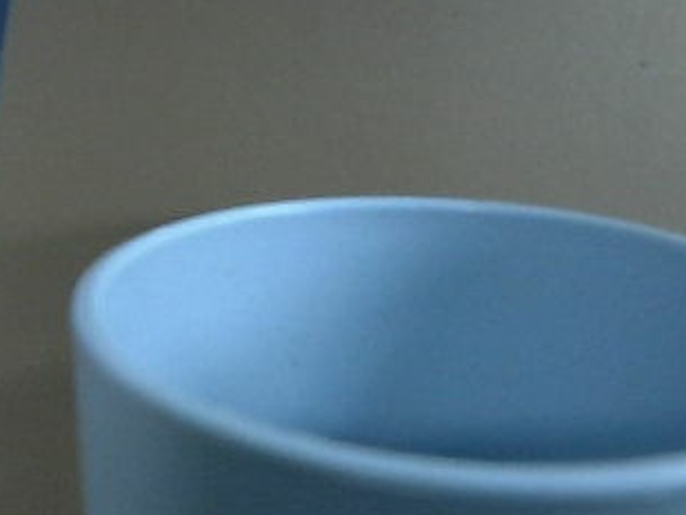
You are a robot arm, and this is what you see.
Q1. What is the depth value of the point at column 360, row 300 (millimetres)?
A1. I'd estimate 151 millimetres.

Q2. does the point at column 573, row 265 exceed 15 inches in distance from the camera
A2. no

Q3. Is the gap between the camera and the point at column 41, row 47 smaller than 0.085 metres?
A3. no

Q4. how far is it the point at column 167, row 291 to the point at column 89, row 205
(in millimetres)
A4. I get 19 millimetres.

